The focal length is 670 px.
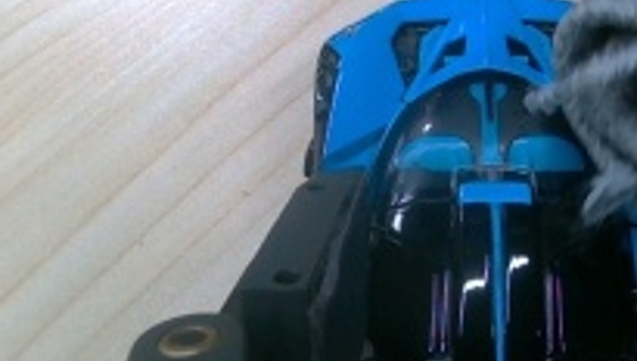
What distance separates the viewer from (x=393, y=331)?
0.285 ft

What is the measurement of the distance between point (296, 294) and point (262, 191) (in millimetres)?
79

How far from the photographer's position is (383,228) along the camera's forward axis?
0.312 ft

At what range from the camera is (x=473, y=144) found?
10.3 centimetres

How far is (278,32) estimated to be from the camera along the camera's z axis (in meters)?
0.168

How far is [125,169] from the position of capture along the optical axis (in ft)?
0.515

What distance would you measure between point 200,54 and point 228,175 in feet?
0.114

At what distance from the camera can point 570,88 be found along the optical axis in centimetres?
9.4

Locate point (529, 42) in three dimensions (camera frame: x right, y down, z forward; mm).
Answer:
(39, -25, 119)

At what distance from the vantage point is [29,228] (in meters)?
0.154

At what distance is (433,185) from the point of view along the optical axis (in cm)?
9.7

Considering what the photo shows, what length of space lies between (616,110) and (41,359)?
0.115m

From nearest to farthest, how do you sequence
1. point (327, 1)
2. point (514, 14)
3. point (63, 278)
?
point (514, 14) → point (63, 278) → point (327, 1)

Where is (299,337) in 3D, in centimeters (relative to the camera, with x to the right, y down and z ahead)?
(-0.2, 1.6, 7.0)

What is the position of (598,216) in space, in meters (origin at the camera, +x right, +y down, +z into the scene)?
(0.040, 0.005, 0.090)

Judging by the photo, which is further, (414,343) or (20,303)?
(20,303)

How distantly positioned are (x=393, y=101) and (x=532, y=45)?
1.13 inches

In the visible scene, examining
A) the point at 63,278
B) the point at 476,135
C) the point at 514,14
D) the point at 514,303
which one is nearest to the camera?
the point at 514,303

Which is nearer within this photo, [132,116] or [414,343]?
[414,343]

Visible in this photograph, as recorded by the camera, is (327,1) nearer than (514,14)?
No

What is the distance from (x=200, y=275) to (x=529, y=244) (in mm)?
76

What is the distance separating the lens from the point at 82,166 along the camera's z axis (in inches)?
6.26

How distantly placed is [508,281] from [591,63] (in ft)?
0.113
